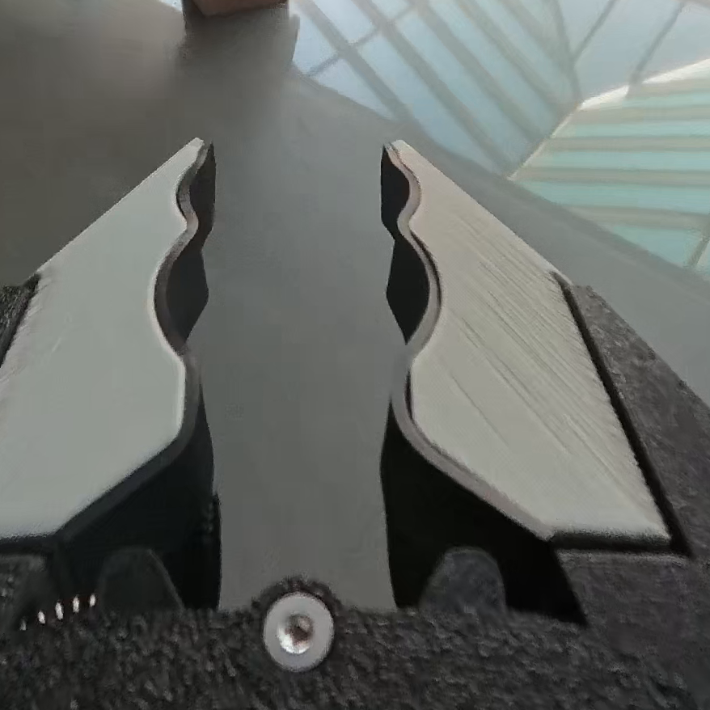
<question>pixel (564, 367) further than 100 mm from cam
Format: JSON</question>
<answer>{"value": false}</answer>
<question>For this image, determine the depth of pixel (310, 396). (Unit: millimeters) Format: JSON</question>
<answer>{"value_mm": 204}</answer>
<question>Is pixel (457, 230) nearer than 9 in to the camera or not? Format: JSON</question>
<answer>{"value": true}</answer>
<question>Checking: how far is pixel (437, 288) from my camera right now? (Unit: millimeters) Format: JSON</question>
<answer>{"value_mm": 95}</answer>
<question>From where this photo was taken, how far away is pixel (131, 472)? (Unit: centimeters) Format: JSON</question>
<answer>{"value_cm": 7.0}</answer>
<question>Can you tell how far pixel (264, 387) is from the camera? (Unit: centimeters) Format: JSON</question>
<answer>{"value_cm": 20.5}</answer>
